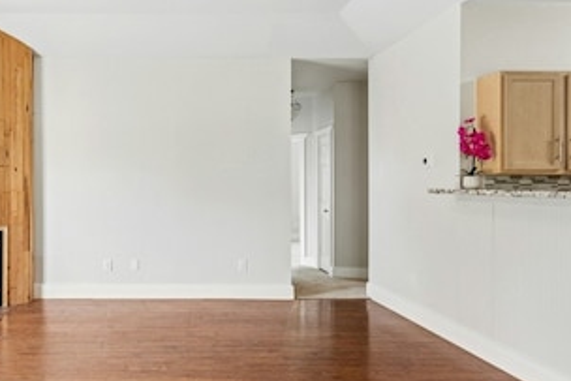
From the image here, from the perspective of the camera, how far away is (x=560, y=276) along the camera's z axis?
11.5ft

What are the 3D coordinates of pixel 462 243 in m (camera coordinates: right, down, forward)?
(1.33, 0.41, 4.44)

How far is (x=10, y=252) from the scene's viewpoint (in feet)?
16.4

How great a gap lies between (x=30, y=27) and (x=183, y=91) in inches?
68.4

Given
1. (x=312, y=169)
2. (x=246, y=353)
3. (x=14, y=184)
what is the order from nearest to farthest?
(x=246, y=353), (x=14, y=184), (x=312, y=169)

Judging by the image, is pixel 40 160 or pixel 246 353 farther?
pixel 40 160

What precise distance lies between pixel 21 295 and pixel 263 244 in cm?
271

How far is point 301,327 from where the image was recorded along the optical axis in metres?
4.76

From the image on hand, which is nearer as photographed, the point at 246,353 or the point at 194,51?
the point at 246,353

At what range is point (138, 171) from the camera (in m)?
5.58

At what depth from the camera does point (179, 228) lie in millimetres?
5669

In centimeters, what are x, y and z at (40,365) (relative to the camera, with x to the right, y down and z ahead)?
(-176, 125, 340)

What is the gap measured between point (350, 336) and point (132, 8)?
3519 millimetres

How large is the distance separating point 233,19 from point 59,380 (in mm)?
3612

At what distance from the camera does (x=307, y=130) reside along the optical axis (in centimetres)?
895

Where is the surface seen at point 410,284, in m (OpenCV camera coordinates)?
(1.12, 0.90, 5.28)

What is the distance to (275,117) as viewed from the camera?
5.88 meters

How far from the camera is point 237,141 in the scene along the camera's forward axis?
5.80m

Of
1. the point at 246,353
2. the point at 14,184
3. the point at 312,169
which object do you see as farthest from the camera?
the point at 312,169

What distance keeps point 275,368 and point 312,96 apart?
17.1 feet

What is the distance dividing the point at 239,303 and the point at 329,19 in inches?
121

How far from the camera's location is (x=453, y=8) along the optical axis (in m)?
4.43

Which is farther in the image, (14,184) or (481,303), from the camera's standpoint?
(14,184)
